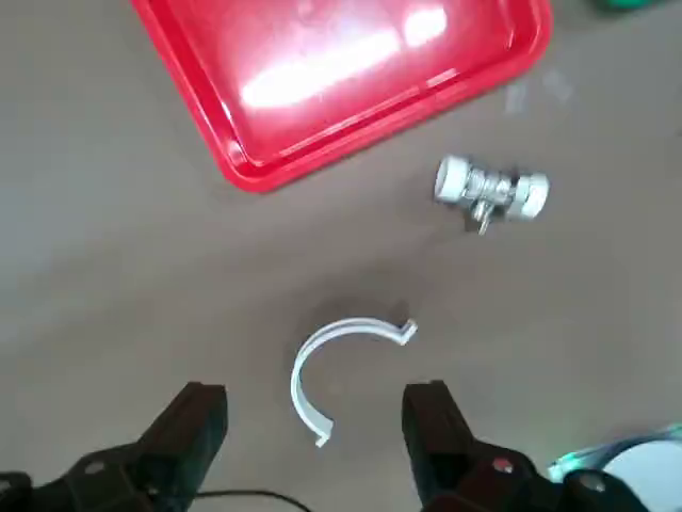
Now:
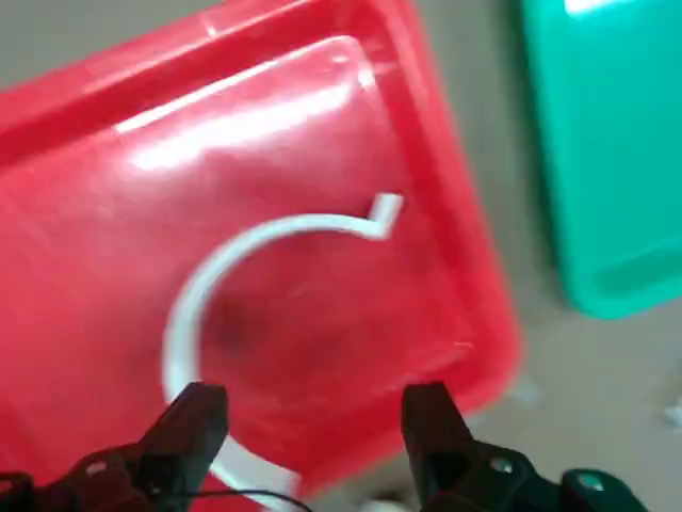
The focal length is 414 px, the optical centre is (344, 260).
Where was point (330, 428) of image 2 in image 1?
[414, 98]
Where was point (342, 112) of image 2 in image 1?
out of view
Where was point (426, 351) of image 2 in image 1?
[484, 44]
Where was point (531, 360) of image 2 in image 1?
[569, 60]
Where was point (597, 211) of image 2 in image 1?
out of view
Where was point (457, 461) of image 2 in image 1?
on the gripper
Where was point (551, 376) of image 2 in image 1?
[587, 76]
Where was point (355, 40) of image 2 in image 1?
out of view
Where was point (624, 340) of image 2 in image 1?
[656, 47]
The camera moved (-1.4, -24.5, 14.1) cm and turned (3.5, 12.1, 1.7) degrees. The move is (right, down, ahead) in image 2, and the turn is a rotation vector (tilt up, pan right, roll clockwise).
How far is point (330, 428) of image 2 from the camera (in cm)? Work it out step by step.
In image 1: (414, 98)
Lens distortion: small
Corrected for the turn = (414, 98) rotated by (-3.5, -12.1, -1.7) degrees = (321, 128)
Parallax in y = 128 - 428 = -300 px
Pixels from centre = 128 - 260 = -132 px
Depth = (focal length × move down - pixels from centre × move ahead) / parallax = (414 × (-24.5) - (-132) × 14.1) / (-300) = (-10143 - (-1861.2)) / (-300) = -8281.8 / (-300) = 27.6 cm
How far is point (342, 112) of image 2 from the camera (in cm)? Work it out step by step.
In image 1: out of view, so can't triangulate
Depth ≈ 23.2 cm
